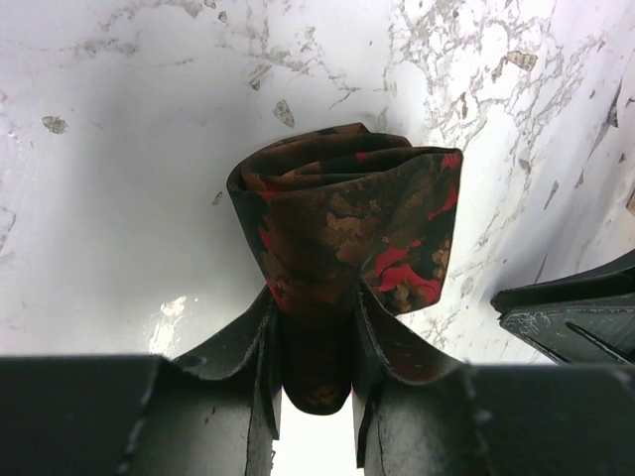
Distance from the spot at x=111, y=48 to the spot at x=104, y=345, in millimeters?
Roughly 100mm
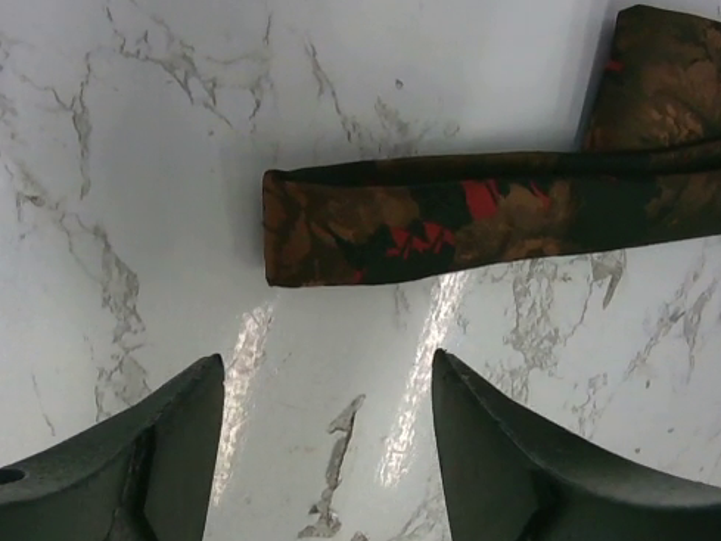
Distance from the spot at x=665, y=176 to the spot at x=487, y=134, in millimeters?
Roughly 65mm
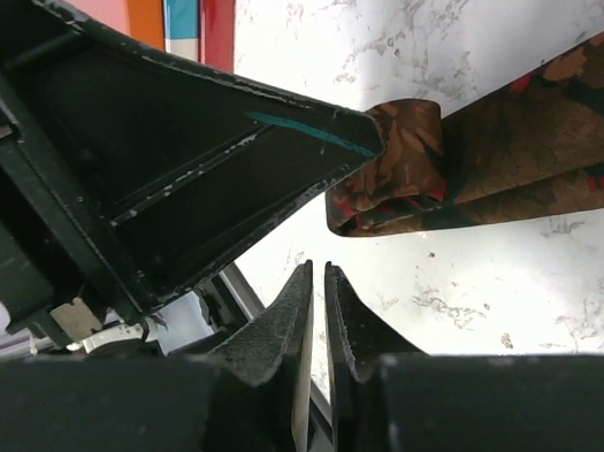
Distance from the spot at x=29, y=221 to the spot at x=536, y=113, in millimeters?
Roughly 130mm
